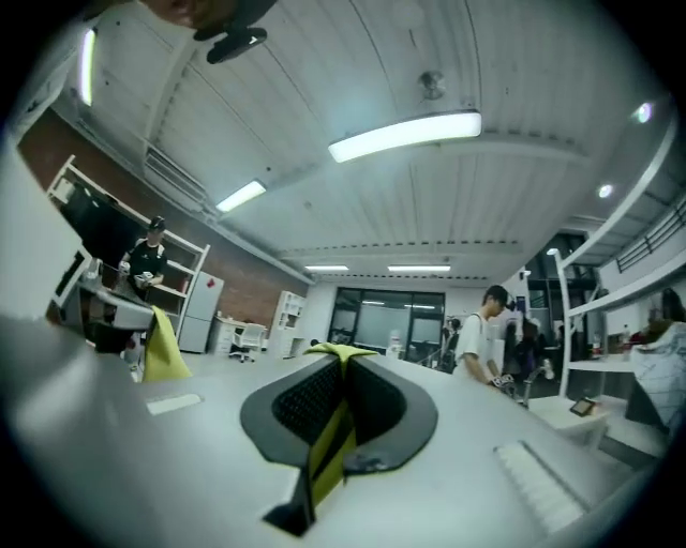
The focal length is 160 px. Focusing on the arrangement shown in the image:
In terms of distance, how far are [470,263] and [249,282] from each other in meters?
5.014

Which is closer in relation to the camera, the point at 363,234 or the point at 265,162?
the point at 265,162

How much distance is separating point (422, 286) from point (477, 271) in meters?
1.401

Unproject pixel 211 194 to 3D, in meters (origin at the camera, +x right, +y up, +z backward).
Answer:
(-2.380, 1.391, -2.175)

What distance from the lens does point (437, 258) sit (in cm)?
297.3

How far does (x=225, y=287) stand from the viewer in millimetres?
3080

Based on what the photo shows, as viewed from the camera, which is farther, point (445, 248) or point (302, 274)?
point (302, 274)

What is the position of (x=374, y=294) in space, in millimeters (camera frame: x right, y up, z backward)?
(776, -615, -4516)

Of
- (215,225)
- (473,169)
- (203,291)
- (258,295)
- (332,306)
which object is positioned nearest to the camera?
(473,169)

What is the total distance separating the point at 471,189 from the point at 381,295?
134.66 inches

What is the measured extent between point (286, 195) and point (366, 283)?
3.244 m

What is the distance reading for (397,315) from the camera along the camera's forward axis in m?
4.091

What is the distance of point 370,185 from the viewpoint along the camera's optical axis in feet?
5.767

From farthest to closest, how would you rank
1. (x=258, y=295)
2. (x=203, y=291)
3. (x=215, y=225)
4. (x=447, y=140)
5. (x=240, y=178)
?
(x=258, y=295)
(x=215, y=225)
(x=203, y=291)
(x=240, y=178)
(x=447, y=140)

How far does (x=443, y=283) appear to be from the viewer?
3.854 metres

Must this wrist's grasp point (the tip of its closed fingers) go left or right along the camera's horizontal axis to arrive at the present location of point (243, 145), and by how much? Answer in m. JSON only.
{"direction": "left", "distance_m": 1.168}

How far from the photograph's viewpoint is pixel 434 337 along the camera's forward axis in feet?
11.750

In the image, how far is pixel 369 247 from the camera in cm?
307.2

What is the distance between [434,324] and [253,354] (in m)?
4.305

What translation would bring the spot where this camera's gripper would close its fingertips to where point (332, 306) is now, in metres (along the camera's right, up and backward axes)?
(-0.425, -0.949, -4.650)

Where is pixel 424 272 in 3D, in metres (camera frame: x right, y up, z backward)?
(1.921, 0.022, -3.769)

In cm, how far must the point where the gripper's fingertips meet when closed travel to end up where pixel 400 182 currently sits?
195.4

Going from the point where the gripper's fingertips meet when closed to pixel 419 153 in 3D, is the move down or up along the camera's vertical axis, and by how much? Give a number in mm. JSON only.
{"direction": "up", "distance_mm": 1067}

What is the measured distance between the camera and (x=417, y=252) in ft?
8.692

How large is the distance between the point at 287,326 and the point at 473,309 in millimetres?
4994

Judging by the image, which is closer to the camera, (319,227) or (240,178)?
(240,178)

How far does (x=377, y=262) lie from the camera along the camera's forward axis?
147.25 inches
